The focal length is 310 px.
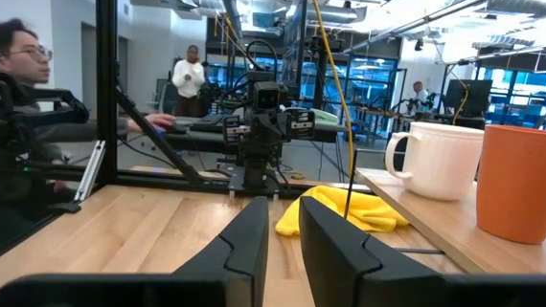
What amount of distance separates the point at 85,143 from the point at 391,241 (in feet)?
2.580

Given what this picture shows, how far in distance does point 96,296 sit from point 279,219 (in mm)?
619

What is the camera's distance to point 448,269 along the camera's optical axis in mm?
520

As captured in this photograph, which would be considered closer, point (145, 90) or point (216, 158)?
point (216, 158)

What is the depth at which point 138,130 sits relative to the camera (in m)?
0.782

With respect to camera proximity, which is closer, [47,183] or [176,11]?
[47,183]

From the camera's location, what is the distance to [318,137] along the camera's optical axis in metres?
1.187

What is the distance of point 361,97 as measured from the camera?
5.310 metres

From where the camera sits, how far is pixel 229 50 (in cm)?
525.5

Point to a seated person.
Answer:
(11,72)

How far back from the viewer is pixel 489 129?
0.992 feet

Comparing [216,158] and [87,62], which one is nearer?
[216,158]

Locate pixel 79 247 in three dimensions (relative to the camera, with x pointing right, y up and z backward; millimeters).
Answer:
(-298, -144, -461)

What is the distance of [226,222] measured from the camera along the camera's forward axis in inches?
23.85

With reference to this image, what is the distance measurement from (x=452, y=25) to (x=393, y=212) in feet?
18.222

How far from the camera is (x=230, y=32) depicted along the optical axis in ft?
16.562

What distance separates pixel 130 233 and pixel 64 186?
1.028ft

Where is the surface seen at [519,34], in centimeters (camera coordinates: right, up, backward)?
(379.3, 182.9, -496.5)
